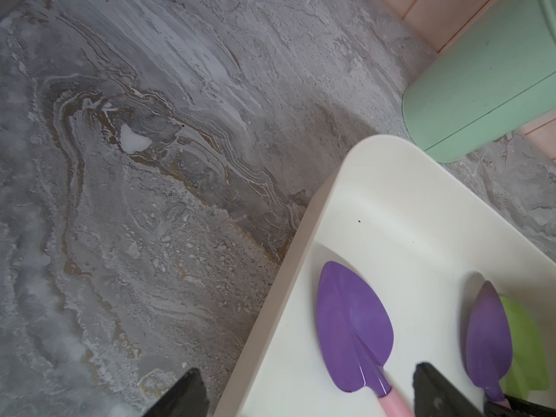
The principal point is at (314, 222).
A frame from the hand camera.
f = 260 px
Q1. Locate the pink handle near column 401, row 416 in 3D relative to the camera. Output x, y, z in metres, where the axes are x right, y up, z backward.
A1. (0.075, -0.142, -0.209)

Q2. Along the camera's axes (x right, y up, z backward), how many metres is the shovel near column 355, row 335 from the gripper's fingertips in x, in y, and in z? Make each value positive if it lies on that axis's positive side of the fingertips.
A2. (0.036, -0.027, -0.106)

